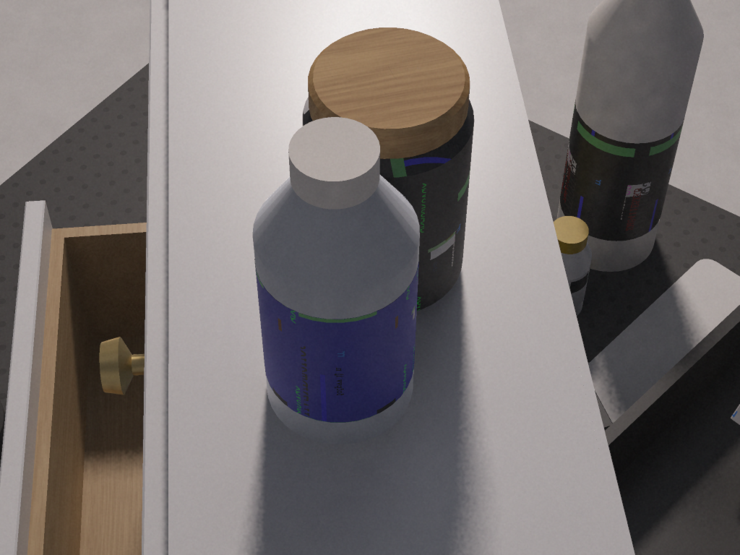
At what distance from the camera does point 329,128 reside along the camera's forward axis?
0.452 m

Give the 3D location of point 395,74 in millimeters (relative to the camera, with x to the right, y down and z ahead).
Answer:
(9, -75, 505)

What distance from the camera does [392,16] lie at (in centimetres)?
69.4

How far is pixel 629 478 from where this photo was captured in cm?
104.7

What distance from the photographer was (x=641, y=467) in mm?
1053

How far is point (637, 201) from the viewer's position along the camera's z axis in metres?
1.124

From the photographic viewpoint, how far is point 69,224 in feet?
4.015

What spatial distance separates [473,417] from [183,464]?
0.373 ft

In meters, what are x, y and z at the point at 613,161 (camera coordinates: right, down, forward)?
(0.194, -0.093, 1.090)

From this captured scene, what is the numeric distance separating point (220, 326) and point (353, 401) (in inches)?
3.34

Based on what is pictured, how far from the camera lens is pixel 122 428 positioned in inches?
34.80

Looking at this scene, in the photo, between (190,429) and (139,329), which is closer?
(190,429)

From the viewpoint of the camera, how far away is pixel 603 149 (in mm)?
1086

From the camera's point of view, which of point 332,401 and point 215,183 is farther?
point 215,183

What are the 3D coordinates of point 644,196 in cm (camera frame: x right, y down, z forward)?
(22.5, -6.7, 112.1)

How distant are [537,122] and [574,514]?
2071 mm

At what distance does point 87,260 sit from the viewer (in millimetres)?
869

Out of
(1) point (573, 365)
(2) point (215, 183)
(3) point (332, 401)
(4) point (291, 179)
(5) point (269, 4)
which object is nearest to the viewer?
(4) point (291, 179)

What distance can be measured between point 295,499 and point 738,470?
62.7 centimetres

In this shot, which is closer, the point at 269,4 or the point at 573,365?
the point at 573,365

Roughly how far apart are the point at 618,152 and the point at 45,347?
500 mm

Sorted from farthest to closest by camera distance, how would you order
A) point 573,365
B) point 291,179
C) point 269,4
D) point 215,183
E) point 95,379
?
point 95,379 > point 269,4 > point 215,183 > point 573,365 > point 291,179

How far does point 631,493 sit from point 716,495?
0.212 ft
